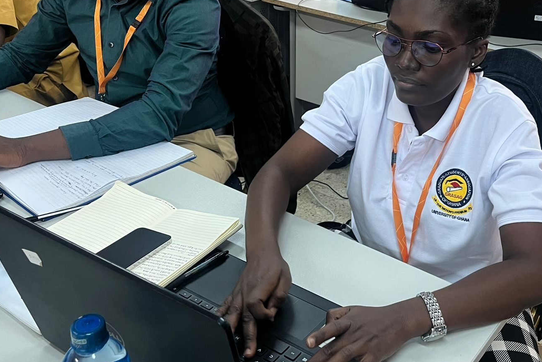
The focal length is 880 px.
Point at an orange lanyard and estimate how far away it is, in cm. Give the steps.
Pixel: (428, 180)
Edges: (402, 259), (471, 72)
Apparent size = sqrt((471 - 402)^2 + (259 - 72)^2) = 199 px
Physical size: about 28.6 cm
Depth = focal length * physical size / apparent size = 880 * 28.6 / 199 = 126.5 cm
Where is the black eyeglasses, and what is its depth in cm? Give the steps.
Pixel: (417, 47)
Edges: (376, 43), (479, 39)
Apparent size = sqrt((479 - 376)^2 + (43 - 39)^2) = 103 px
Physical size: about 14.0 cm
Depth = focal length * physical size / apparent size = 880 * 14.0 / 103 = 119.6 cm
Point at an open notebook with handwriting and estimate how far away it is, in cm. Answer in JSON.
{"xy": [70, 174], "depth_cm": 132.5}
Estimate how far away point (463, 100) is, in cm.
122.8
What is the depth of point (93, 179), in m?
1.319
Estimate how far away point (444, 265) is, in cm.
126.3
